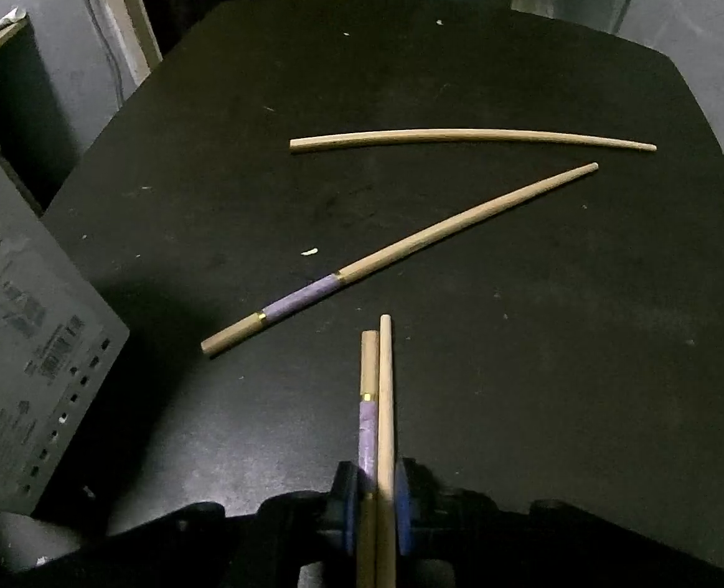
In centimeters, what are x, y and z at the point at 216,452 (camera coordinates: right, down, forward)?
(-6.1, 6.4, 17.7)

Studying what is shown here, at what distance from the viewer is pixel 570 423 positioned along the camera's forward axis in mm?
177

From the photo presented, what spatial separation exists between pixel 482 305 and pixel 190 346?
5.40 inches

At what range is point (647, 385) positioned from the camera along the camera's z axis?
0.183 meters

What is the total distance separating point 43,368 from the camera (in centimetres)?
15.7

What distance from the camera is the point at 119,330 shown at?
0.202 meters

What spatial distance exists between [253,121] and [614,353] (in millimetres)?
263

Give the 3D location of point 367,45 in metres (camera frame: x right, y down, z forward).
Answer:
(0.003, -0.212, 0.351)

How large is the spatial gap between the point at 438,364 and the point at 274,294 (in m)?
0.084

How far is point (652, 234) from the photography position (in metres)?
0.233

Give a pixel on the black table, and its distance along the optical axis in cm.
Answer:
(586, 368), 19.0 cm

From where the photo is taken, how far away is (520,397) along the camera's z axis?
0.184 m

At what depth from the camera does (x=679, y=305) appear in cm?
20.6

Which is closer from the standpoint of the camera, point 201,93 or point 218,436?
point 218,436

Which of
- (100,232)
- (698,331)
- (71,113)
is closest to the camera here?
(698,331)

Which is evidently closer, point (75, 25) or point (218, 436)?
point (218, 436)

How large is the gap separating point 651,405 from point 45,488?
0.950 feet

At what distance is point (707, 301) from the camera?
0.207m
